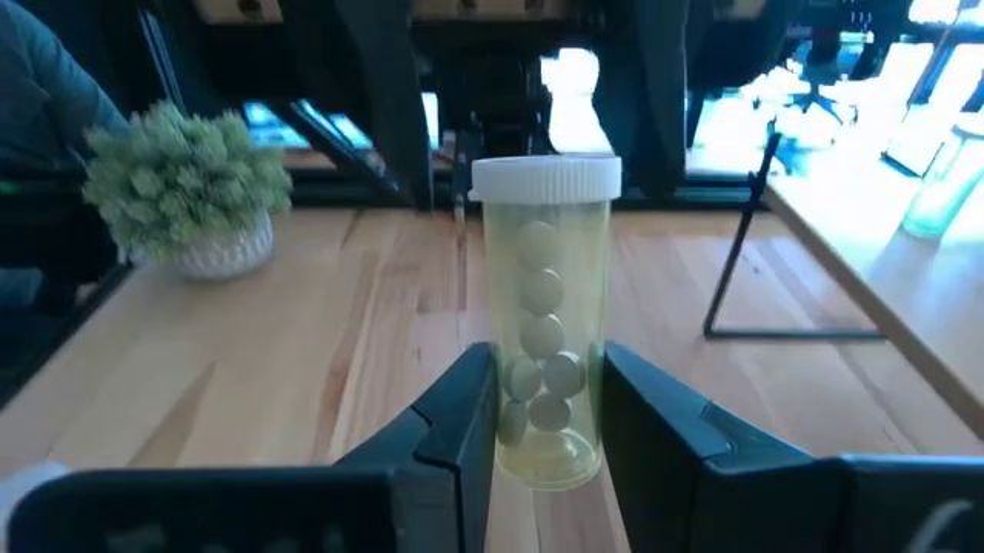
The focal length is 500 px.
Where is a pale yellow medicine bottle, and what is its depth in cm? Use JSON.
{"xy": [541, 321], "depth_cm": 10.0}
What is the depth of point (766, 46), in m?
0.145
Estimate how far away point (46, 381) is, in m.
0.361
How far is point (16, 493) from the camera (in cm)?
23.1
